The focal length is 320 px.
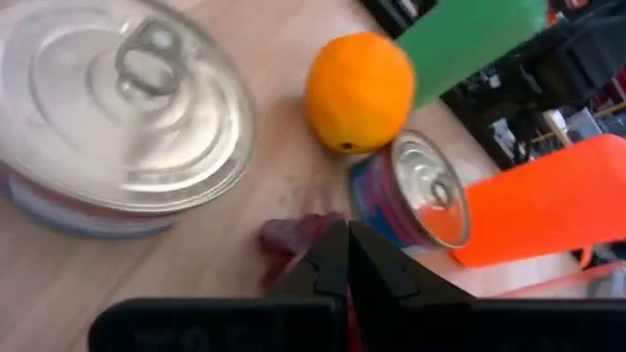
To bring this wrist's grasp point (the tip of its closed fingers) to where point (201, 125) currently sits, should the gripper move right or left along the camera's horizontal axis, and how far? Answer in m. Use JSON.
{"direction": "left", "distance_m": 0.050}

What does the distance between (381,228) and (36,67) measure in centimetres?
17.7

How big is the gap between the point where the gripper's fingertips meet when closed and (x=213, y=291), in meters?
0.063

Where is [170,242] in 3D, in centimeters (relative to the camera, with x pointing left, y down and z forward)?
(5.8, 2.7, 12.7)

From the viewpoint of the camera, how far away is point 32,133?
0.256ft

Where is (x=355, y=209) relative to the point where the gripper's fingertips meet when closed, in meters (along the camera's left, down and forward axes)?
(-0.017, 0.004, 0.102)

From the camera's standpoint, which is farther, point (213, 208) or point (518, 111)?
point (518, 111)

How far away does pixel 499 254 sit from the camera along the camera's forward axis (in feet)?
0.825

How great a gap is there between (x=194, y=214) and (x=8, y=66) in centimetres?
7.8

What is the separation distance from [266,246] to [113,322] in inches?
4.74

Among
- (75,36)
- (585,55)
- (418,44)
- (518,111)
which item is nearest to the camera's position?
(75,36)

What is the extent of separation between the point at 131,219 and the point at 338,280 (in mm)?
67

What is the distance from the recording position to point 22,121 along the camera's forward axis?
7.8 cm

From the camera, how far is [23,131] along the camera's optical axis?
0.253 feet

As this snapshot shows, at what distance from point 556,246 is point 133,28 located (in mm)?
288

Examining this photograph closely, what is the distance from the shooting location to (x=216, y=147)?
0.109 meters

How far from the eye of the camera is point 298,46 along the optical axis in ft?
0.807

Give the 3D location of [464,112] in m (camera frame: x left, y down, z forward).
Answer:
(-0.203, -0.085, 0.425)

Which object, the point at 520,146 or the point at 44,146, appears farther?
the point at 520,146

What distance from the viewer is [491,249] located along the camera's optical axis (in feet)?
0.827

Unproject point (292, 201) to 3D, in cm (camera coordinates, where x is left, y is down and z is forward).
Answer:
(1.2, 1.5, 17.9)

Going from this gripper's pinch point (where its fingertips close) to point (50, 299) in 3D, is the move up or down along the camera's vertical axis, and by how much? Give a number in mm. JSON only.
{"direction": "down", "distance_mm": 20}

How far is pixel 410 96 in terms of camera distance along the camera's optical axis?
0.627 ft

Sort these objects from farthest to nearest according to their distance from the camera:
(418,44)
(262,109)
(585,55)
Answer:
(585,55)
(418,44)
(262,109)

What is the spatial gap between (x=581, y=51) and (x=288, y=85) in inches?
13.20

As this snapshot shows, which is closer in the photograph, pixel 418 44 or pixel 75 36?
pixel 75 36

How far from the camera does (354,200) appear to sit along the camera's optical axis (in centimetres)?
21.3
